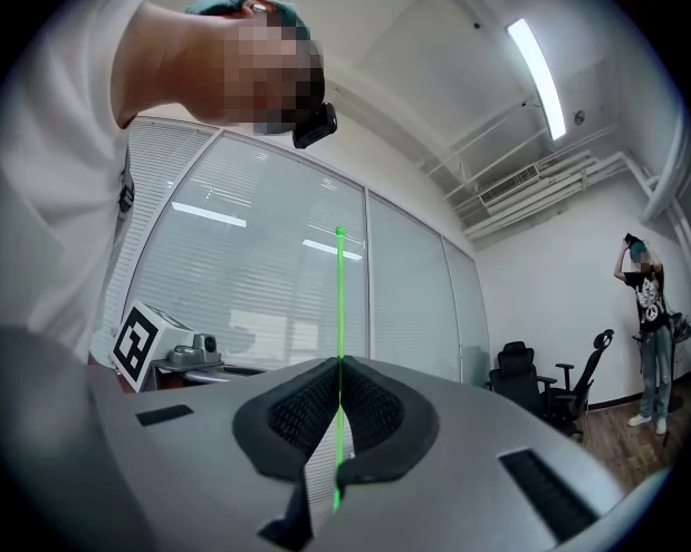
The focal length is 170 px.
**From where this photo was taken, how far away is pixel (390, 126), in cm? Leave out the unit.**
153.7

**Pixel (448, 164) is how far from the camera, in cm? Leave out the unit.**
178.7

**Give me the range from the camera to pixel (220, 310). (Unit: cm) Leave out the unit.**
54.1

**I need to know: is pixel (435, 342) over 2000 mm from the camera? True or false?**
false

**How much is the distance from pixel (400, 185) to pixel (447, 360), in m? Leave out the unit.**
1.659

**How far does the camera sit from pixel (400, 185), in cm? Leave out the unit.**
153.9

